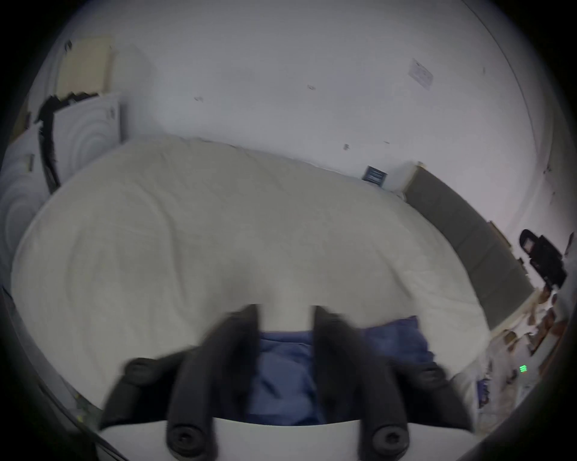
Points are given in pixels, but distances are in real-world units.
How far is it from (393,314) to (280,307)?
287 millimetres

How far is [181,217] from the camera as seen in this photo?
0.361 metres

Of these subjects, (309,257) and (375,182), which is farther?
(375,182)

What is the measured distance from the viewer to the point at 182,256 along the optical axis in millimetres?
295

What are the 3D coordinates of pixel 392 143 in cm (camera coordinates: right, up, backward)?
(73.2, 62.5, -96.8)

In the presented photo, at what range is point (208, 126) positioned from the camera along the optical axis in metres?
0.865

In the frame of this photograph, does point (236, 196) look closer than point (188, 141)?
Yes

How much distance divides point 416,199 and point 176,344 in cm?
139.2

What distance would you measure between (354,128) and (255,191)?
2.742 feet

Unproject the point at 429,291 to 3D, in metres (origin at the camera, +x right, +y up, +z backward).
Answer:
(0.475, -0.203, -0.429)

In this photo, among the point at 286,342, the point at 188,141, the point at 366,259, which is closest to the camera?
the point at 286,342

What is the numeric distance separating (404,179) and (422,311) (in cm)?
113.2

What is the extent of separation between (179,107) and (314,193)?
1.016 meters

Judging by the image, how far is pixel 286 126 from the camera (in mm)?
910

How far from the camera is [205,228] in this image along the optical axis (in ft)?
1.193

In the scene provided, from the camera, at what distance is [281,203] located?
0.533 meters

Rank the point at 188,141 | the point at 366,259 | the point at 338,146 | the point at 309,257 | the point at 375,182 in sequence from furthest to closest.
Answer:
the point at 375,182
the point at 338,146
the point at 188,141
the point at 366,259
the point at 309,257

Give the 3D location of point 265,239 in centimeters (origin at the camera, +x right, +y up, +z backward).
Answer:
(-5.5, -1.9, -39.9)

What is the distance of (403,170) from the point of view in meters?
1.101

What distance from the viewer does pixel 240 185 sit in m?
0.543

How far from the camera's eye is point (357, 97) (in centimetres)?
78.0

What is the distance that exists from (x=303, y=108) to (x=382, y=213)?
0.745m

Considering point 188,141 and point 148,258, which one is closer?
point 148,258
